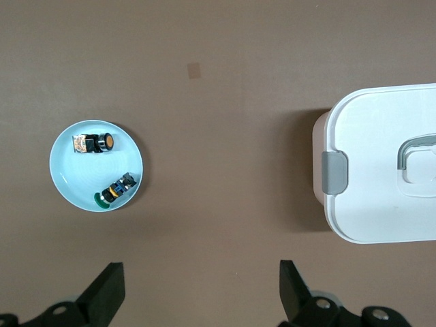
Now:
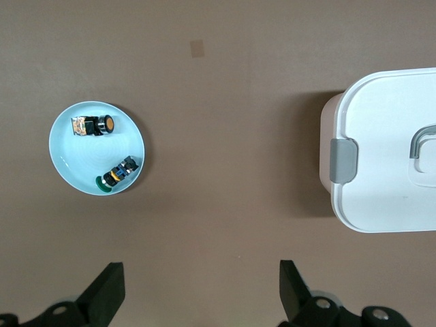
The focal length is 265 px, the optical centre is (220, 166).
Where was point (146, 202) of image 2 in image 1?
[144, 218]
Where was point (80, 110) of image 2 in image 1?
[81, 129]
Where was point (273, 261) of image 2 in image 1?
[271, 277]
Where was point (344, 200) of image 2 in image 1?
[337, 211]
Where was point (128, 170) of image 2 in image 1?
[126, 186]
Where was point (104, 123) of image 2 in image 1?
[104, 141]
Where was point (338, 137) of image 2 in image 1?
[328, 150]
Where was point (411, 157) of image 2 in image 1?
[398, 168]
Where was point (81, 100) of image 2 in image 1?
[82, 119]
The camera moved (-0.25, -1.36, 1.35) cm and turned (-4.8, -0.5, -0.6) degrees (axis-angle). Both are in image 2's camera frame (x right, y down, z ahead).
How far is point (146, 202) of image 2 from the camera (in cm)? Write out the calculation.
Same point in image 1: (144, 218)
Lens distortion: small
With the camera's turn undone = (144, 218) rotated by (4.8, 0.5, 0.6) degrees = (147, 194)
Shift in y = 194 - 202 = -8 px, too small to triangulate
Depth ≈ 55.4 cm
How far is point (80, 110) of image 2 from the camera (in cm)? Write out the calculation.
Same point in image 1: (81, 129)
Lens distortion: small
With the camera's turn undone = (81, 129) rotated by (4.8, 0.5, 0.6) degrees = (82, 105)
Shift in y = 105 - 110 = -5 px, too small to triangulate
Depth ≈ 50.3 cm
